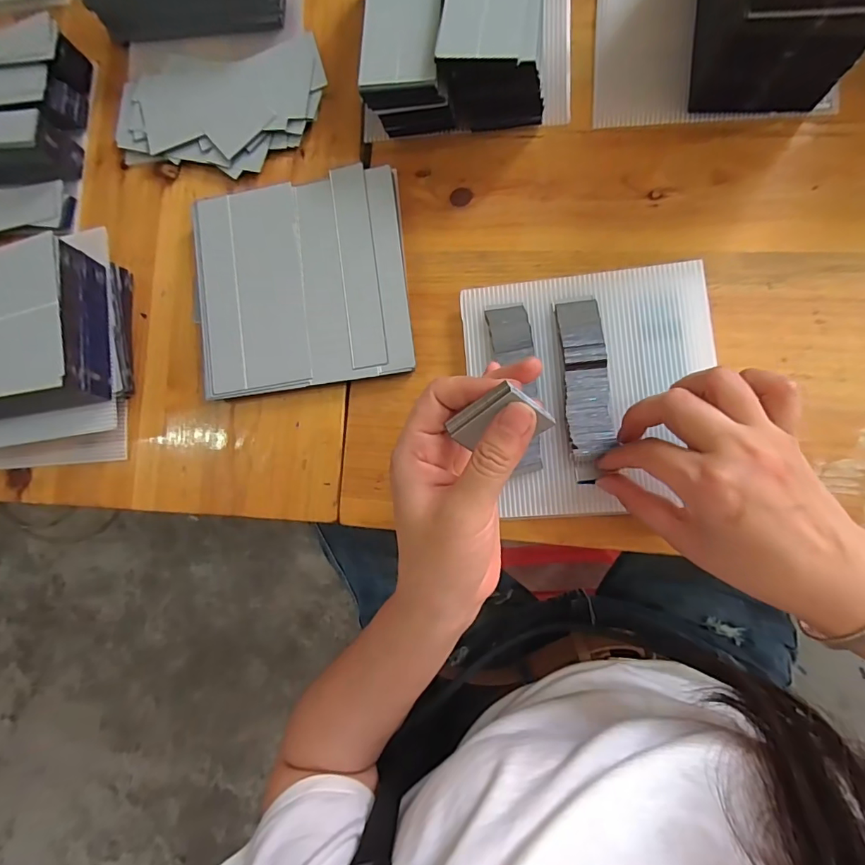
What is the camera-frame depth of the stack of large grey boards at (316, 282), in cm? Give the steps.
Edge pixels: (289, 184), (310, 386)
True size parallel to the image plane: about 15.5 cm
Size in pixels = sqrt((310 - 289)^2 + (386 - 184)^2) = 203 px
Focal length: about 460 px
Depth = focal length * true size / size in pixels = 460 * 15.5 / 203 = 35.1 cm
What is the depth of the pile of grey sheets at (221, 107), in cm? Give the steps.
Edge pixels: (115, 133), (322, 95)
True size parallel to the image plane: about 17.0 cm
Size in pixels = sqrt((322 - 115)^2 + (133 - 95)^2) = 210 px
Depth = focal length * true size / size in pixels = 460 * 17.0 / 210 = 37.2 cm
